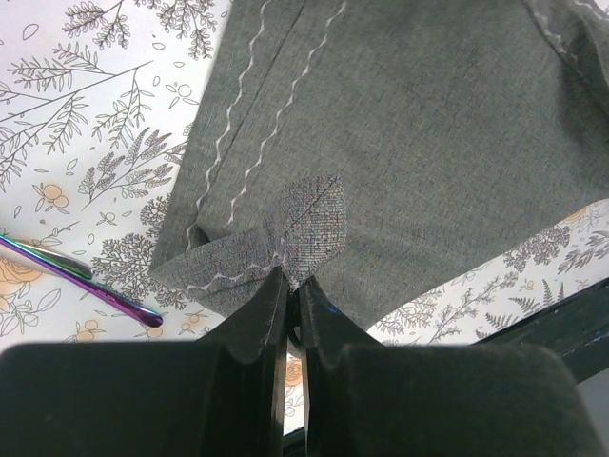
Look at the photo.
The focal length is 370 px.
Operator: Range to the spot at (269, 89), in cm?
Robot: 25.4
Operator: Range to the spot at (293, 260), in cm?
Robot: 13.0
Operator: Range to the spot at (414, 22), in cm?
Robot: 26.9
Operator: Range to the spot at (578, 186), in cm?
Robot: 35.5
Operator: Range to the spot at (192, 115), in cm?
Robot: 24.6
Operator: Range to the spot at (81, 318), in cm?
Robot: 26.2
